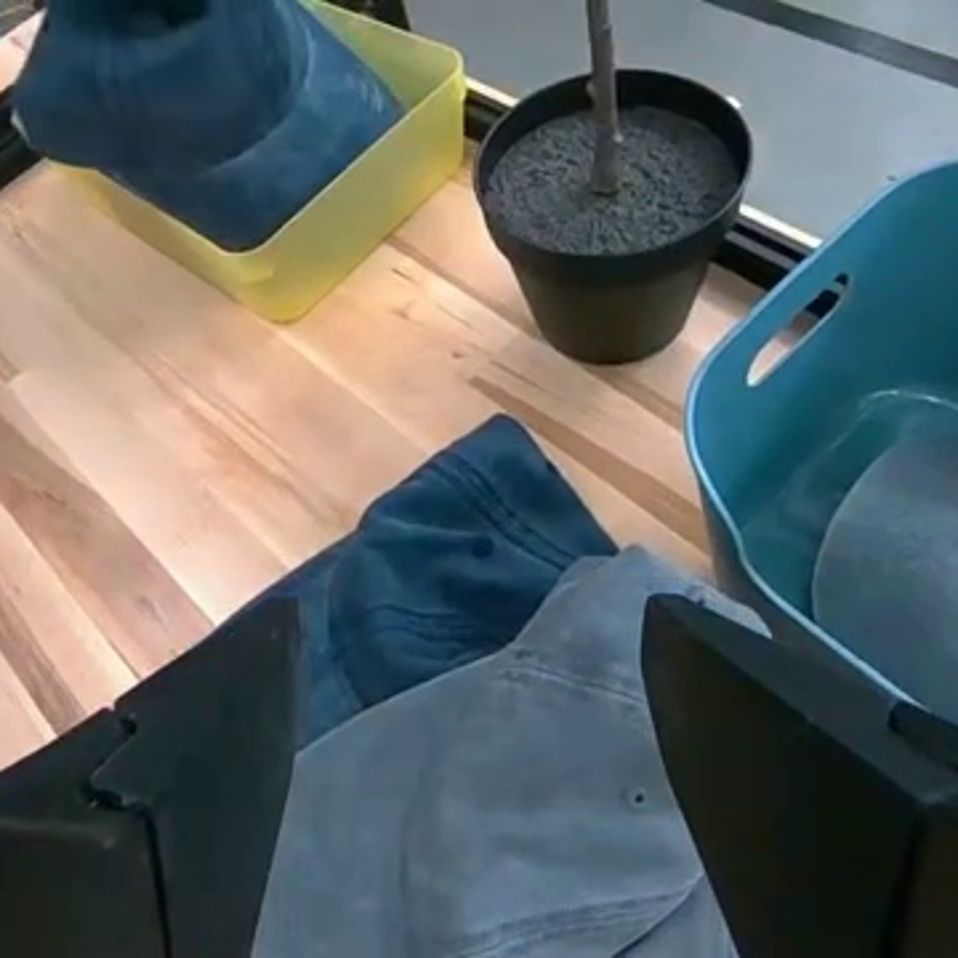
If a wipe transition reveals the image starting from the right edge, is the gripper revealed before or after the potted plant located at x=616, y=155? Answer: after
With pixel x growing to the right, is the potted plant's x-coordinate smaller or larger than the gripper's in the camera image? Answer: larger
